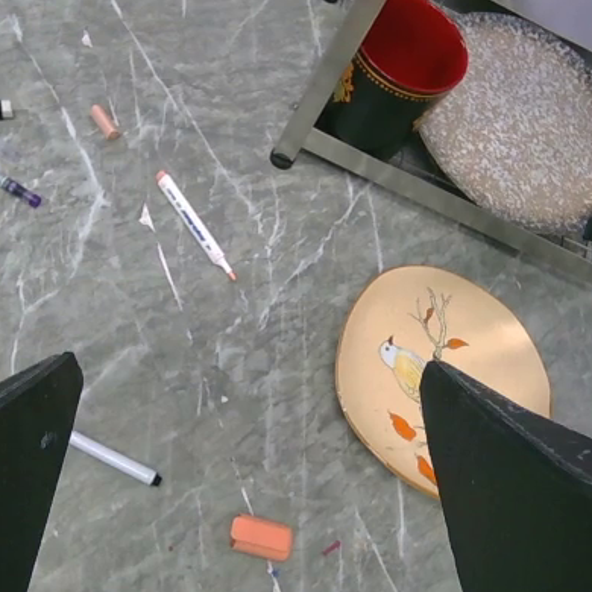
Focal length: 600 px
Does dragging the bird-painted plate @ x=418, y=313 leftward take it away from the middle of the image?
no

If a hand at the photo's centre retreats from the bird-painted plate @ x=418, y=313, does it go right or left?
left

